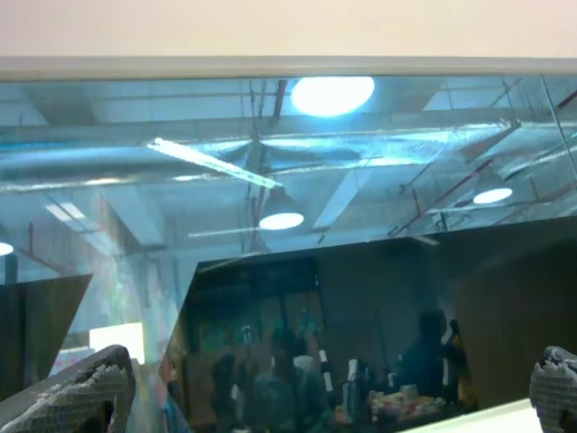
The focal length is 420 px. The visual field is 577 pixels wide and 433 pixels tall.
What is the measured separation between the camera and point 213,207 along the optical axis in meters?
1.097

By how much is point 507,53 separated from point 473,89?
0.591ft

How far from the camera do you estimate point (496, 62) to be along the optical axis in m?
1.261

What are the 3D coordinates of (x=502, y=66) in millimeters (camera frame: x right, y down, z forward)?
(681, -477, 1271)

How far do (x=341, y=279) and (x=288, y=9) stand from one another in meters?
0.759

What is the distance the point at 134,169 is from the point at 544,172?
131.3 centimetres

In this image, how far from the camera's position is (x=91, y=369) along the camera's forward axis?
3.32 inches

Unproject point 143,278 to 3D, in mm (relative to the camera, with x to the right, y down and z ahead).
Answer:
(-311, 135, 942)

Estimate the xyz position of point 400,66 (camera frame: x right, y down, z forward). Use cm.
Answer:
(33.2, -44.2, 121.2)

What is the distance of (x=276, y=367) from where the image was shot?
2.930ft

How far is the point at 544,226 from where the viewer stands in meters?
1.104

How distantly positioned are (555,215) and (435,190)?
1.133 ft

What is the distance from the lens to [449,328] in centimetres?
96.6

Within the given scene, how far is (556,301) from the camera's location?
40.30 inches

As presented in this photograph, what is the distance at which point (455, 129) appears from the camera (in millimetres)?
1464

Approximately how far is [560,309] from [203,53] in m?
1.138

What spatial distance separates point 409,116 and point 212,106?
0.668 meters

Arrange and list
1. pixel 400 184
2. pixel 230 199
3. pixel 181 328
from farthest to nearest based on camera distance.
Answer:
1. pixel 400 184
2. pixel 230 199
3. pixel 181 328

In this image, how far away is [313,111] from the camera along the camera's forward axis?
1.342 meters

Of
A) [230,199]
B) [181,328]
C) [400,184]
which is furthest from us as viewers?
[400,184]

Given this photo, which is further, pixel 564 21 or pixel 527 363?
pixel 564 21

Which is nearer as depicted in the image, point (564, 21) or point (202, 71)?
point (202, 71)

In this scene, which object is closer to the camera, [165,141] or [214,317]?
[214,317]
